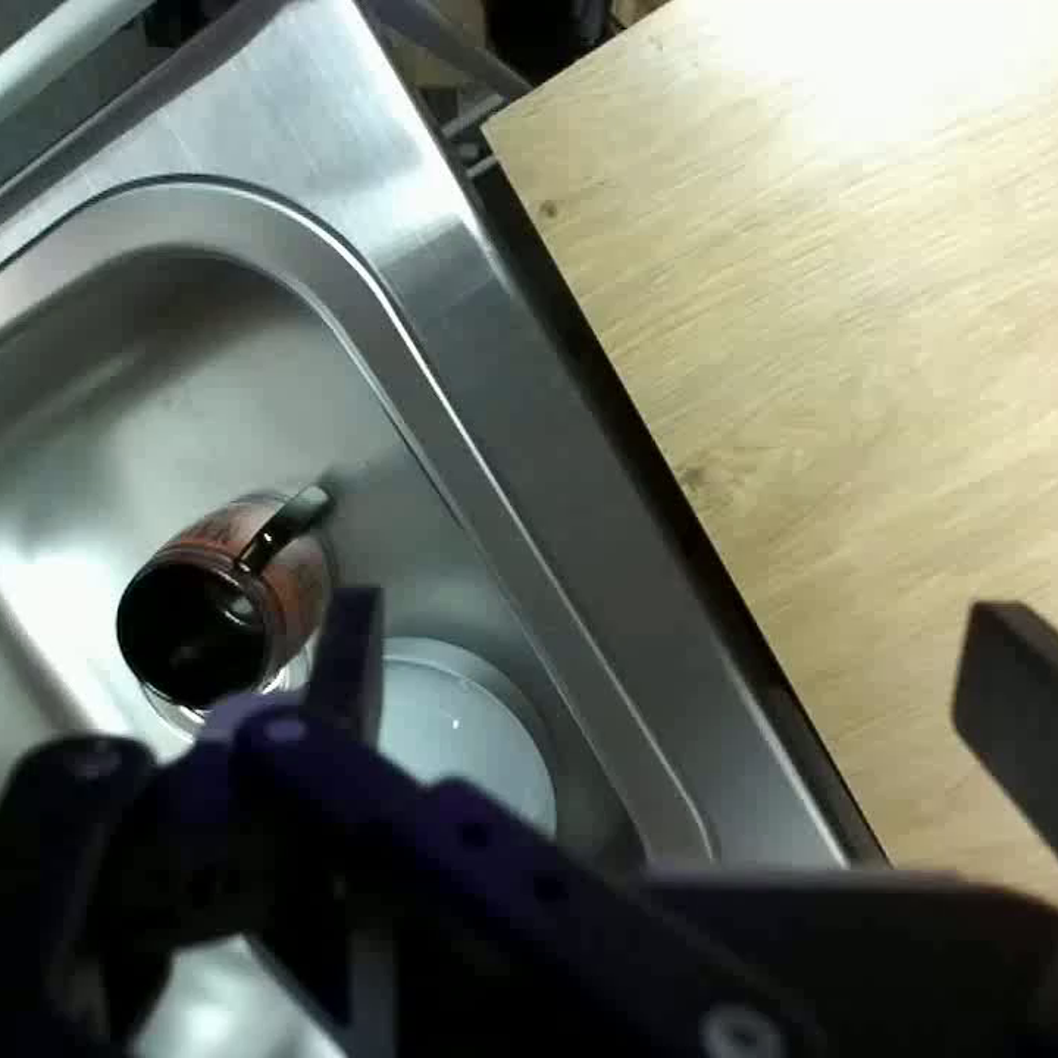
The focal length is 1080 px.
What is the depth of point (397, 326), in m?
0.444
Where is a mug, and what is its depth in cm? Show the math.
Position in the image: (227, 597)
Opposite edges: (138, 678), (309, 534)
Apparent size = √((309 − 138)² + (678 − 534)²) = 224 px
Physical size ≈ 12.0 cm
Depth = focal length × physical size / apparent size = 1080 × 12.0 / 224 = 57.9 cm
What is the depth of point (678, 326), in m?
0.420
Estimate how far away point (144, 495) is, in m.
0.645
